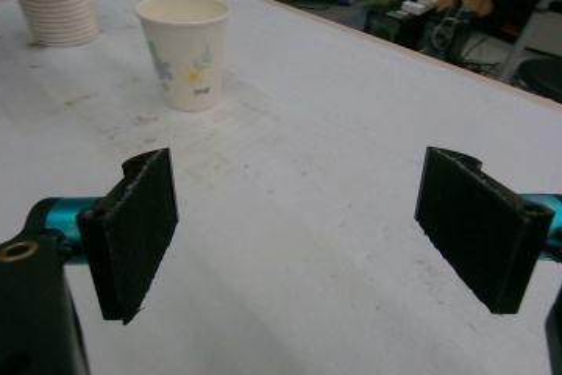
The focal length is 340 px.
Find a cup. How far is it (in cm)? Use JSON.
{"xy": [183, 24], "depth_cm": 24.8}
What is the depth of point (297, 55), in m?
0.410
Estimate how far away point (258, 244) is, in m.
0.209
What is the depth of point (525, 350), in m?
0.174
